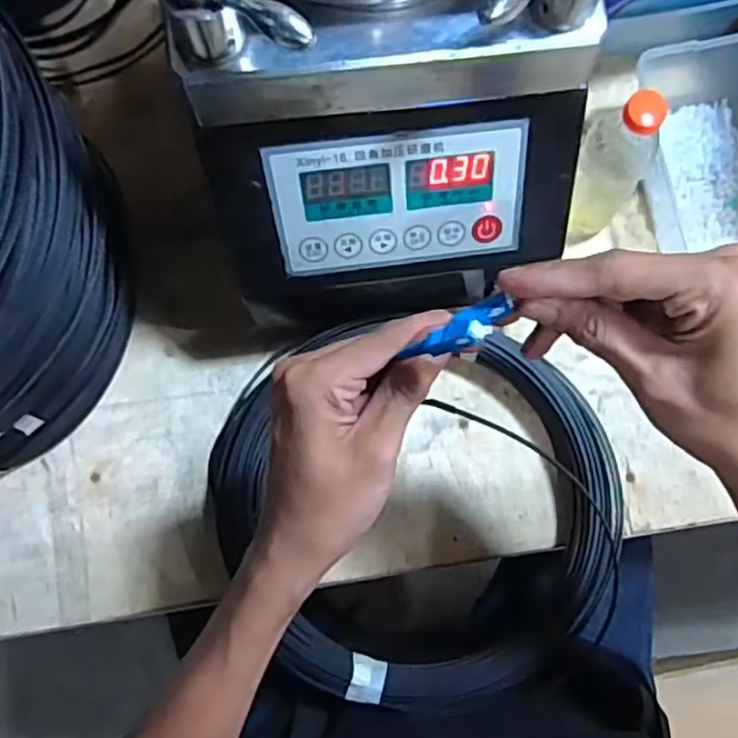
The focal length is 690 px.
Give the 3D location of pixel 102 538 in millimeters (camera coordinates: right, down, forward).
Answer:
(-204, 131, 528)

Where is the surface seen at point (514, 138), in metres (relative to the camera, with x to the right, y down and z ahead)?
(0.085, -0.132, 0.409)

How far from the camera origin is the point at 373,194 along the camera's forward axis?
426 mm

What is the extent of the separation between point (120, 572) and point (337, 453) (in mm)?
305

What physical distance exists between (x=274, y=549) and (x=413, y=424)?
24.7cm

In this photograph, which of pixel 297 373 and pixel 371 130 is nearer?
pixel 297 373

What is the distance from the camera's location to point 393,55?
1.167 ft

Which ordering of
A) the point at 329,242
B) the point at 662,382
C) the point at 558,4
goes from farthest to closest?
the point at 329,242
the point at 558,4
the point at 662,382

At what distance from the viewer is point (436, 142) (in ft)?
1.332

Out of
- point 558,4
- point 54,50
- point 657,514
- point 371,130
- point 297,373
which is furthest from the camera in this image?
point 54,50

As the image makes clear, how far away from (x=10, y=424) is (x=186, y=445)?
12.9 cm

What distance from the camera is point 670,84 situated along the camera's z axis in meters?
0.593

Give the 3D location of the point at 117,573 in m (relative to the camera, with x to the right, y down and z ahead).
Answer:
(-0.192, 0.157, 0.526)

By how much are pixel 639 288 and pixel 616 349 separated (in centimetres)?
2.9

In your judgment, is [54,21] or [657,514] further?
[54,21]

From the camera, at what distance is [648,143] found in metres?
0.491

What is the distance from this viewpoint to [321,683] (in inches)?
18.59

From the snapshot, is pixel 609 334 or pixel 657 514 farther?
pixel 657 514

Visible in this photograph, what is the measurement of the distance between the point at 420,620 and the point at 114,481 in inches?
35.23

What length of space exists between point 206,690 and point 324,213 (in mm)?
275

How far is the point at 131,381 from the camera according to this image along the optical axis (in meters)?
0.557

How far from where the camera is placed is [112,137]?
639mm

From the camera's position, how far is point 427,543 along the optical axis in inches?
20.76
